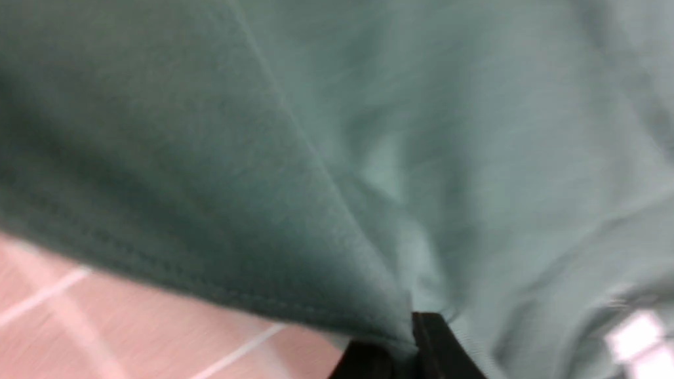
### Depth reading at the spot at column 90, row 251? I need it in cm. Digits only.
17.7

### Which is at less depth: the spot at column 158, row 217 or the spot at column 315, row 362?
spot at column 158, row 217

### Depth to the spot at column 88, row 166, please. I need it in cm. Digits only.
16.9

